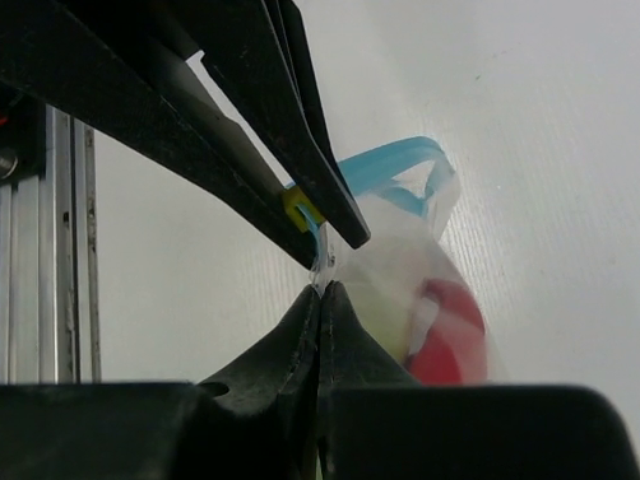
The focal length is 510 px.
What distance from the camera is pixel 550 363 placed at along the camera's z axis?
0.311 meters

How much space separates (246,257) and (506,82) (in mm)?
238

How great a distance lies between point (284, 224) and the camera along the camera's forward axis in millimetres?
135

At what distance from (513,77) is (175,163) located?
0.326 meters

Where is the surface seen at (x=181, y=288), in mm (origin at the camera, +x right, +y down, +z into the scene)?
(-108, 38, 401)

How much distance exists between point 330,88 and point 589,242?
0.748 feet

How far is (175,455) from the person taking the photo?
0.032m

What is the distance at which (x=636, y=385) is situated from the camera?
29.4 centimetres

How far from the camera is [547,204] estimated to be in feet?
1.106

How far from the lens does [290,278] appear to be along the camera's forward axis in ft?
1.237

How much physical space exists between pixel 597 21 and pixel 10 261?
20.61 inches

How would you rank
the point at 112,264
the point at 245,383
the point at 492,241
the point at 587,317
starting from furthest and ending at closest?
the point at 112,264 → the point at 492,241 → the point at 587,317 → the point at 245,383

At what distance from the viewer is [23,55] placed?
0.092 meters

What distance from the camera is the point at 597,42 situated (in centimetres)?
35.7

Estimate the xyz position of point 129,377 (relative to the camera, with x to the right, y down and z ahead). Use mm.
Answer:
(-146, 106, 395)

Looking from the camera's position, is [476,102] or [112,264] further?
[112,264]

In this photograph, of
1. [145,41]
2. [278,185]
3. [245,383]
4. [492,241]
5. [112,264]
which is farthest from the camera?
[112,264]

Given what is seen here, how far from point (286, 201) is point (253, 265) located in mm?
257

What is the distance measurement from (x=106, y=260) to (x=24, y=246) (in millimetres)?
88

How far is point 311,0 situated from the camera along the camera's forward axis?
0.441m

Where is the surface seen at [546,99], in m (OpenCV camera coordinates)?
(0.165, -0.102, 0.357)

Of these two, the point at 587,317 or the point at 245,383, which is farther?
the point at 587,317
